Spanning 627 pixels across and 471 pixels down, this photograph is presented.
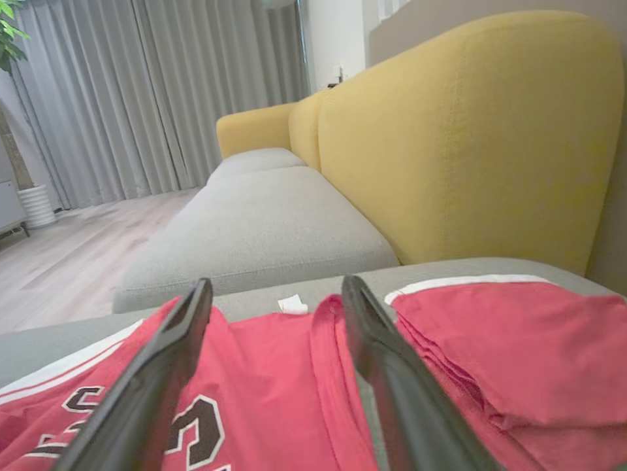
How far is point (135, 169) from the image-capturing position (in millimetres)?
3327

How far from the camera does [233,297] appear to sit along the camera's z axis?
39.6cm

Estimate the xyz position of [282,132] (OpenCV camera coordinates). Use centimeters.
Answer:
(-25.6, -82.5, 265.1)

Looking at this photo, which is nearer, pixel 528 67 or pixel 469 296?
pixel 469 296

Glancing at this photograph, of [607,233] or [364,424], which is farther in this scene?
[607,233]

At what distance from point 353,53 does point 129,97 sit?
2451 mm

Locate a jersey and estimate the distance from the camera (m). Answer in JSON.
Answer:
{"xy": [260, 367], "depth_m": 0.253}

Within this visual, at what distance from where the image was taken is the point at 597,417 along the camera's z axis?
0.184 meters

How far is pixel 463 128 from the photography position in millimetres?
519

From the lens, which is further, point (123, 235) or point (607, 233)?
point (123, 235)

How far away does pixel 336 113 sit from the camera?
1157 mm

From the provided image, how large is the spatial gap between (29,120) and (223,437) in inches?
165.05

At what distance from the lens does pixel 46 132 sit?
3.052 m

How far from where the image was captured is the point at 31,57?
2850 millimetres

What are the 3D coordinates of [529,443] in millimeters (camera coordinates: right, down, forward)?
(120, 115, 180)

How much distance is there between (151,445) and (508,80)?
23.36 inches

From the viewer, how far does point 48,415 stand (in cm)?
18.8

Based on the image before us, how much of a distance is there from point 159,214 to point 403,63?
2.337 meters
